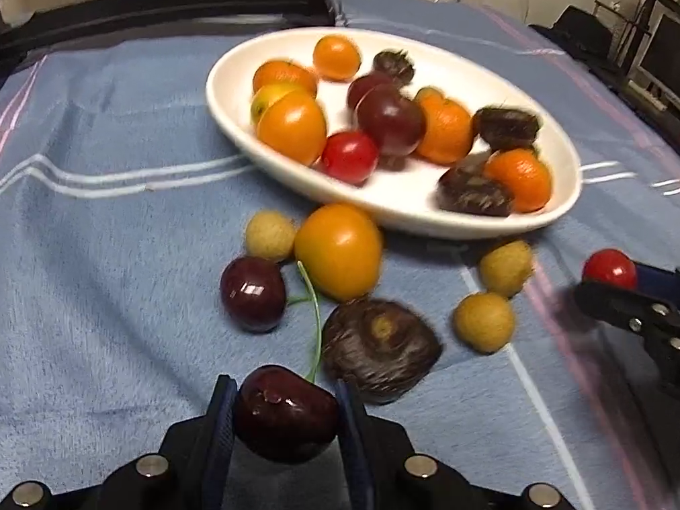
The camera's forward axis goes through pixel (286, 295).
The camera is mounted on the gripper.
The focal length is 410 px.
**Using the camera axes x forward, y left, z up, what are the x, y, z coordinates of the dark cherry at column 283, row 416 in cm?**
(10.1, 0.0, -3.3)

